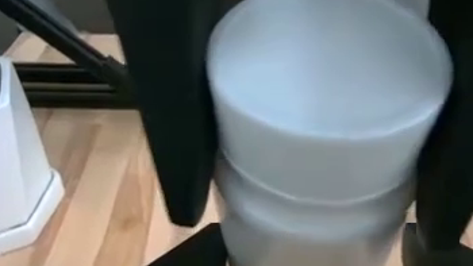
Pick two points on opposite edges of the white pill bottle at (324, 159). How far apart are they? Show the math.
True size ≈ 3.2 cm
Edges: (216, 122), (413, 189)
Size in pixels = √((413 − 216)² + (189 − 122)²) = 208 px
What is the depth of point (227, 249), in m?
0.096
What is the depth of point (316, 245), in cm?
7.1
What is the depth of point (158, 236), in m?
0.422
